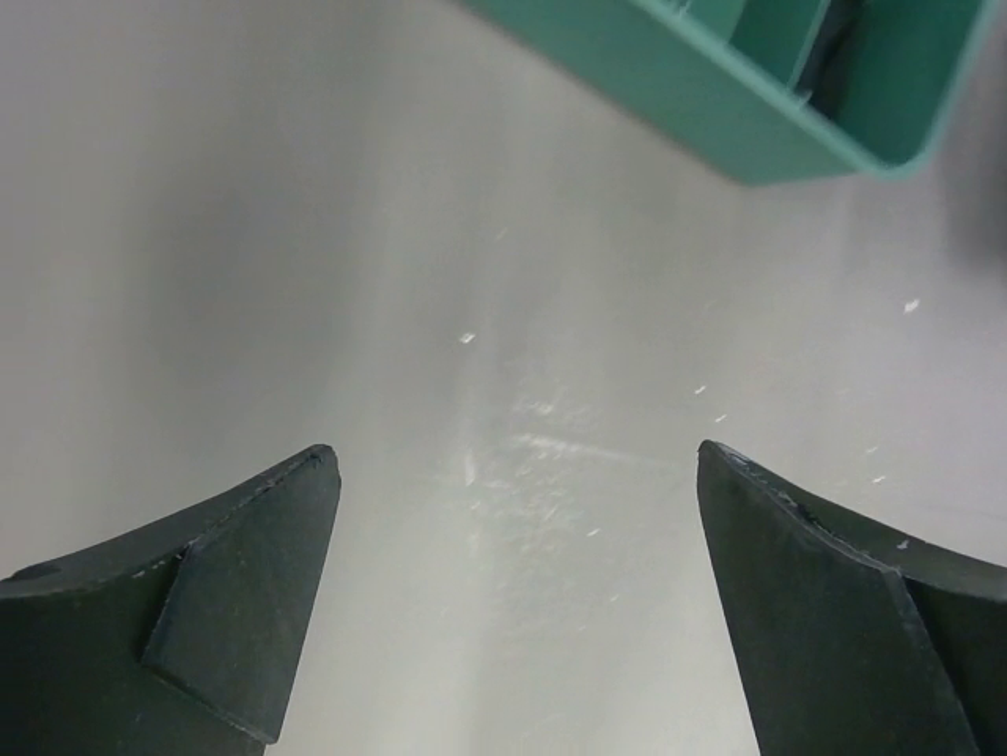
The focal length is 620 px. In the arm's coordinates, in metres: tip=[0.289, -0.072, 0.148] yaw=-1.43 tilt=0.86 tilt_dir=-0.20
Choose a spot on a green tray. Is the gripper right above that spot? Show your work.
Green tray: pixel (708, 70)
Spot straight below the gripper: (411, 400)
Error right in the image: about 0.091 m
Error up in the image: about 0.121 m
Image right, in the arm's axes = (cos(yaw), sin(yaw)) = (cos(-1.43), sin(-1.43)) = (0.140, -0.990)
Image up, in the arm's axes = (-sin(yaw), cos(yaw)) = (0.990, 0.140)
Move = error right * image right + error up * image up = 0.091 * (0.140, -0.990) + 0.121 * (0.990, 0.140) = (0.133, -0.073) m
Target = tip + move = (0.289, -0.072) + (0.133, -0.073) = (0.422, -0.145) m
Distance to move = sqrt(0.133^2 + (-0.073)^2) = 0.152 m
Lined up (within 0.02 m)? 0.152 >= 0.02, so no
